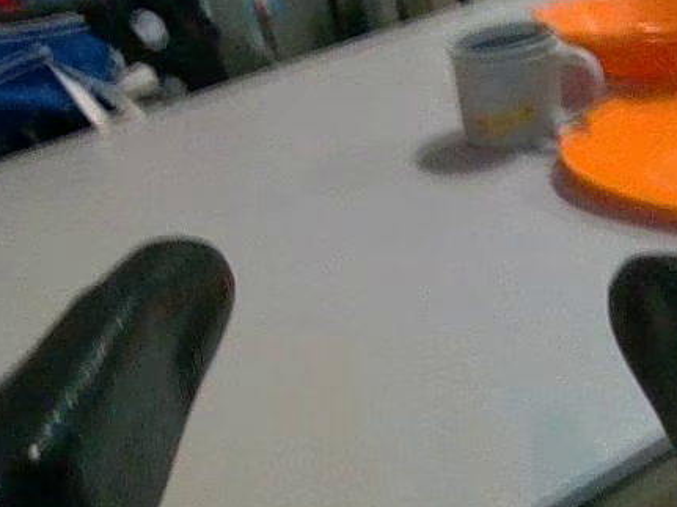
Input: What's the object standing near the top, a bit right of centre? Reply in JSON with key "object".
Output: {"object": "grey mug"}
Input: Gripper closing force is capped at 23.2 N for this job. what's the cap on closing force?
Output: 23.2 N
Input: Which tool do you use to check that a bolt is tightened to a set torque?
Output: a torque wrench
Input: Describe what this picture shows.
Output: A blurry wrist-camera view between two dark gripper fingers over a white tabletop, with a grey mug and orange dish-like items at the upper right and clutter behind.
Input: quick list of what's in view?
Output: grey mug, orange dish-like items, white table, dark gripper fingers, background clutter
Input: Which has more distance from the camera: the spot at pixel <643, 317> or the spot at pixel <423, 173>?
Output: spot at pixel <423, 173>
